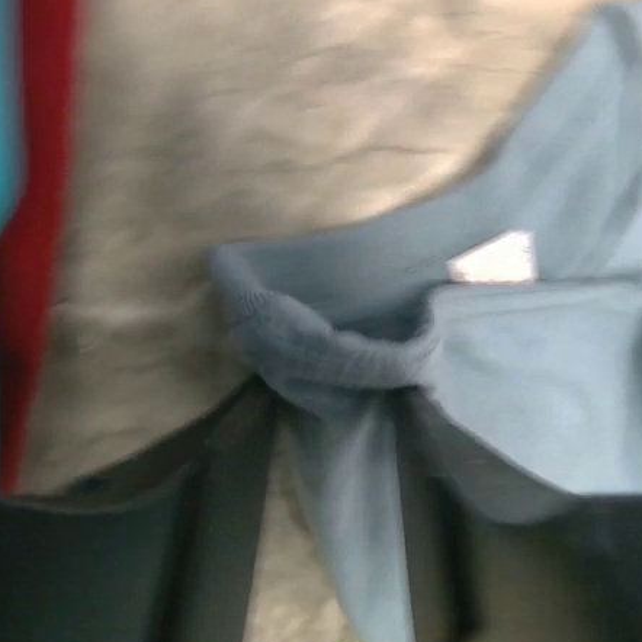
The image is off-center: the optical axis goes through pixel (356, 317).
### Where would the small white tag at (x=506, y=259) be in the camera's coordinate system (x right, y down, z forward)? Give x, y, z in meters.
(0.046, -0.018, 0.174)

